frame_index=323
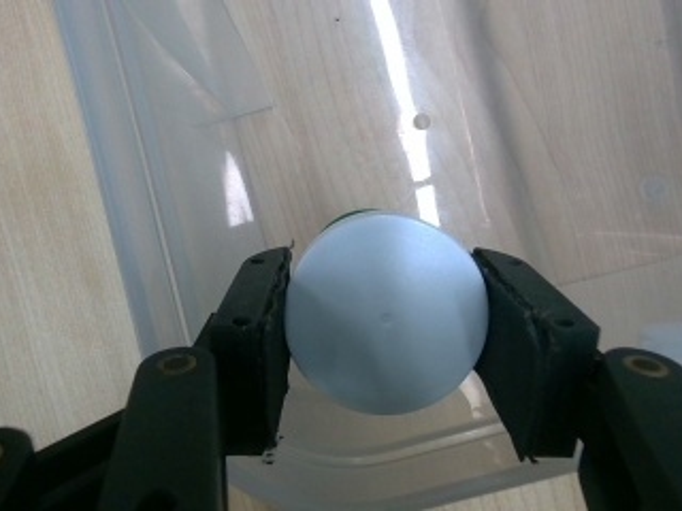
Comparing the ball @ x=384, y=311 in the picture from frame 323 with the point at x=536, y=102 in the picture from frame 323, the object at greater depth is the point at x=536, y=102 in the picture from frame 323.
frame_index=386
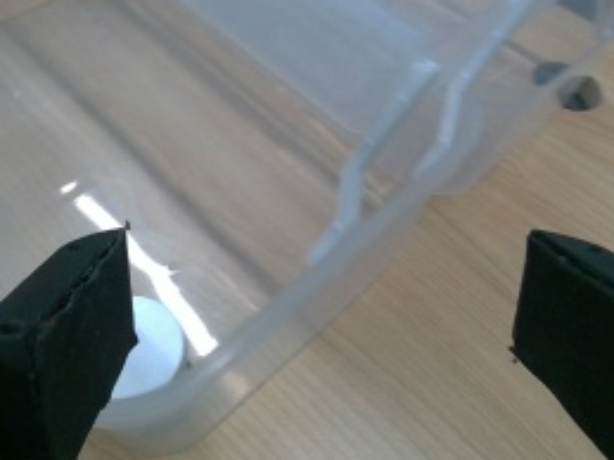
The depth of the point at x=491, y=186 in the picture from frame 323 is 173 millimetres.
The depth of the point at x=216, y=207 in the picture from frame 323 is 174 millimetres.
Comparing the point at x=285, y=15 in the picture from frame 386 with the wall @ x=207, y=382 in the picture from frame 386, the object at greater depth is the point at x=285, y=15 in the picture from frame 386.
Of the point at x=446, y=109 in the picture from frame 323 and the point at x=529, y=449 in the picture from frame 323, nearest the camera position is the point at x=529, y=449 in the picture from frame 323.
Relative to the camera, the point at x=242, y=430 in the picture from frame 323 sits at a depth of 76 millimetres.
